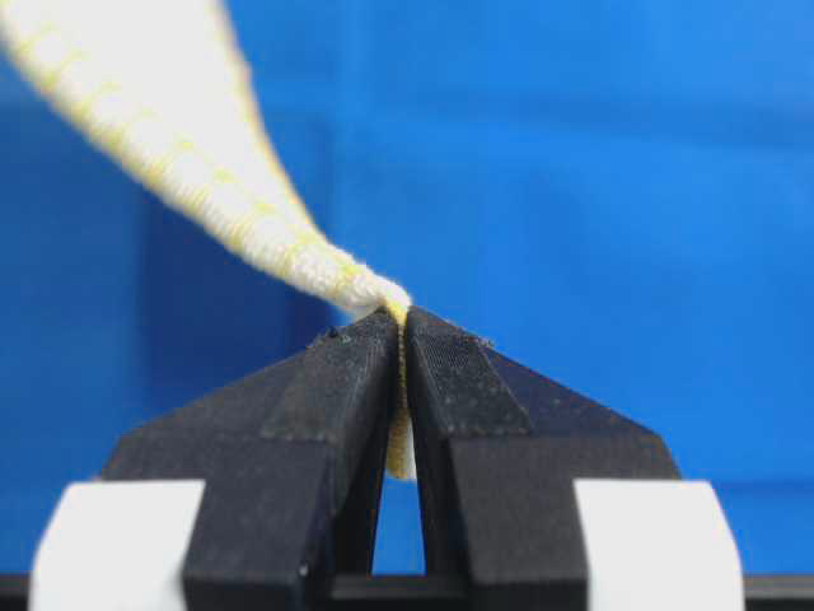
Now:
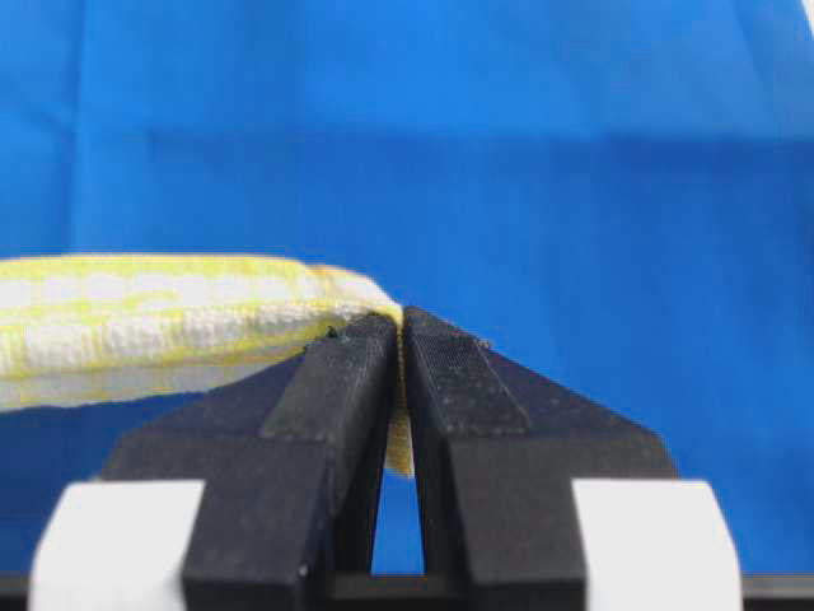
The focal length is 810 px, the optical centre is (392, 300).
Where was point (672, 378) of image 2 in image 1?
[762, 66]
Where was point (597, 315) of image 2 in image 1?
[707, 19]
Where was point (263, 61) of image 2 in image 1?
out of view
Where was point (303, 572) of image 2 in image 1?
on the gripper
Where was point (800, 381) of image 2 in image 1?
out of view
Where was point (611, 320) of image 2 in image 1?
[718, 23]
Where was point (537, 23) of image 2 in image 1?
out of view
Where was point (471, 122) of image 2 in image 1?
out of view
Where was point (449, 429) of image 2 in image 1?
on the gripper
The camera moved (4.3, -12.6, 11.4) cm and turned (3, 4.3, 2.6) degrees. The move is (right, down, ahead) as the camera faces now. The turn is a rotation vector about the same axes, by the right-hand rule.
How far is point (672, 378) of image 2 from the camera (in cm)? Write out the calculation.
Same point in image 1: (762, 66)
Lens distortion: small
With the camera's turn undone = (762, 66) rotated by (-3, -4.3, -2.6) degrees = (677, 103)
Shift in y = 103 - 378 = -275 px
Pixels from centre = 103 - 300 = -197 px
Depth = (focal length × move down - pixels from centre × move ahead) / shift = (810 × (-12.6) - (-197) × 11.4) / (-275) = (-10206 - (-2245.8)) / (-275) = -7960.2 / (-275) = 28.9 cm
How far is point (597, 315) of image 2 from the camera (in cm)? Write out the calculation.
Same point in image 1: (707, 19)
Lens distortion: small
With the camera's turn undone = (707, 19) rotated by (-3, -4.3, -2.6) degrees = (623, 60)
Shift in y = 60 - 315 = -255 px
Pixels from centre = 60 - 300 = -240 px
Depth = (focal length × move down - pixels from centre × move ahead) / shift = (810 × (-12.6) - (-240) × 11.4) / (-255) = (-10206 - (-2736)) / (-255) = -7470 / (-255) = 29.3 cm
